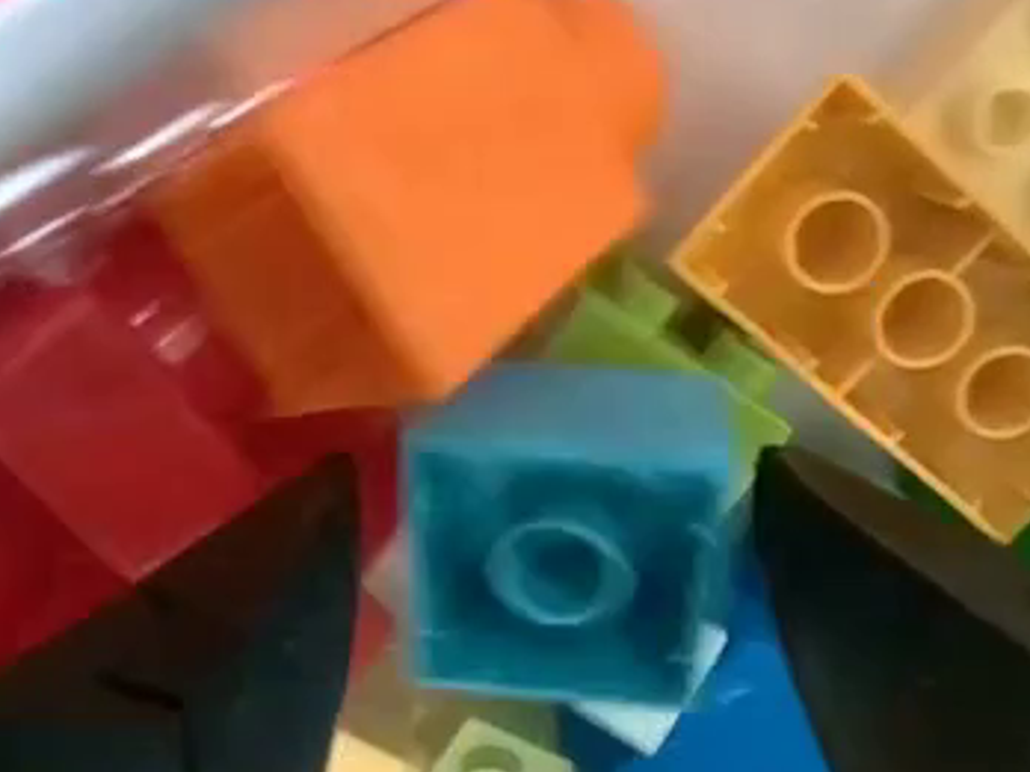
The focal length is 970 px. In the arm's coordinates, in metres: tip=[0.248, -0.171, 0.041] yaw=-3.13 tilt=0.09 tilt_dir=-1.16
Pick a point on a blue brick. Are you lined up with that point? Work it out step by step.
Blue brick: pixel (566, 566)
Spot straight below the gripper: (581, 507)
Error right in the image ≈ -0.002 m
Error up in the image ≈ -0.002 m
Image right, in the arm's axes = (cos(yaw), sin(yaw)) = (cos(-3.13), sin(-3.13)) = (-1.000, -0.012)
Image up, in the arm's axes = (-sin(yaw), cos(yaw)) = (0.012, -1.000)
Move = error right * image right + error up * image up = -0.002 * (-1.000, -0.012) + (-0.002) * (0.012, -1.000) = (0.002, 0.002) m
New position = tip + move = (0.248, -0.171) + (0.002, 0.002) = (0.250, -0.169) m
Distance to move = sqrt(0.002^2 + 0.002^2) = 0.003 m
Lined up (within 0.02 m)? 0.003 < 0.02, so yes
